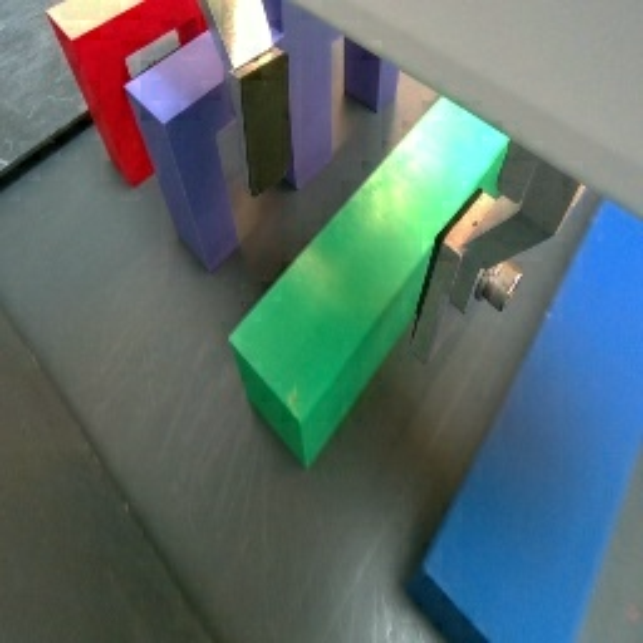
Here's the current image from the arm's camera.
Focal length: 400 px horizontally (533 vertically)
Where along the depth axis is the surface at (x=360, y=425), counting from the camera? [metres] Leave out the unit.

0.166

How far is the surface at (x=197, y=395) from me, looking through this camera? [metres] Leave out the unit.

0.174

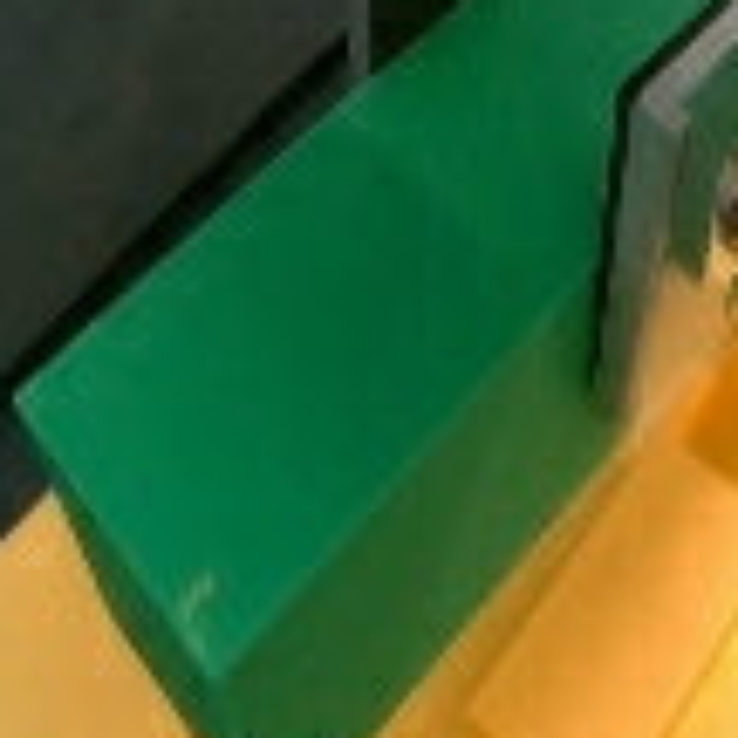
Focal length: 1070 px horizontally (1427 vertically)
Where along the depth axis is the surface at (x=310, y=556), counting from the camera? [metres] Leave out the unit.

0.107

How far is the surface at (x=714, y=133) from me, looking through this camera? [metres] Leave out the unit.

0.103

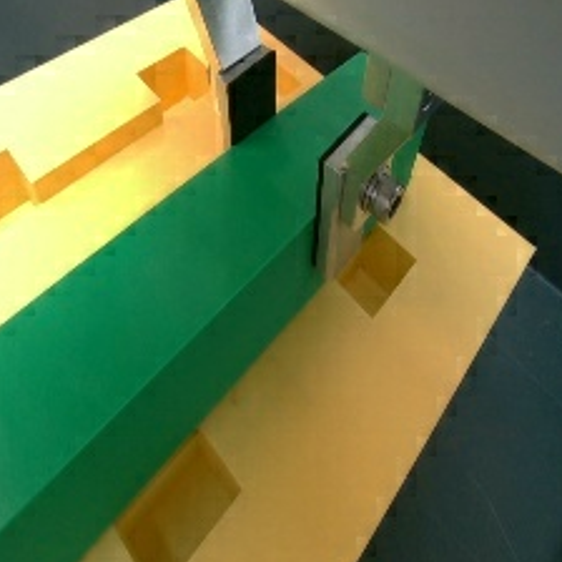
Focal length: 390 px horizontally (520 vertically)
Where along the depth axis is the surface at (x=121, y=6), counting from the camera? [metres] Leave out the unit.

0.337

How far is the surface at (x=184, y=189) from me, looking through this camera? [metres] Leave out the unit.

0.125

